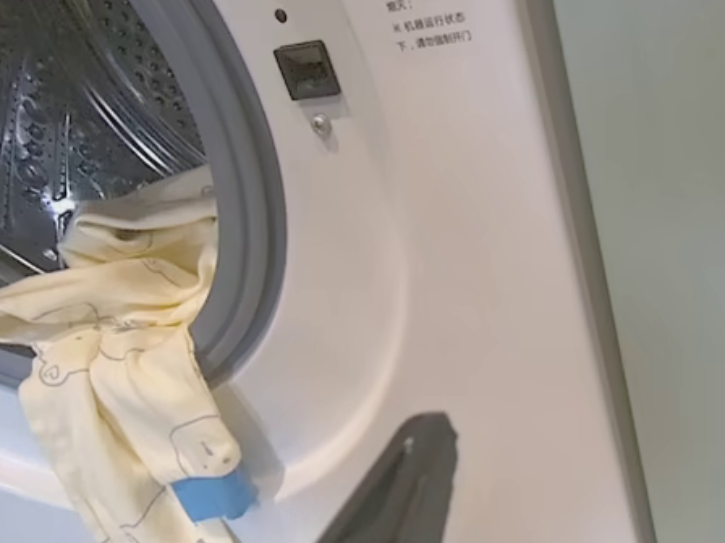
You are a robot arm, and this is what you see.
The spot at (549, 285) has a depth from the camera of 0.341 m.
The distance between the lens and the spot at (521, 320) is 0.357 m.
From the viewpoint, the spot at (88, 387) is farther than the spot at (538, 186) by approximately 0.195 m.
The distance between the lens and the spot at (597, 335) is 0.354 m.
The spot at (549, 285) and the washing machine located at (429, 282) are 0.055 m apart.
